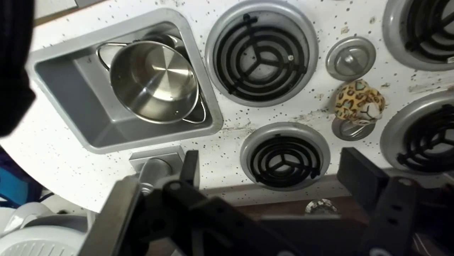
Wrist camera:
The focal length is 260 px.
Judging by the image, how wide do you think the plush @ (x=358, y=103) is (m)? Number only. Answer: 0.057
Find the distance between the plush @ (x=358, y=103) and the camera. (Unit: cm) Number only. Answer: 30.9
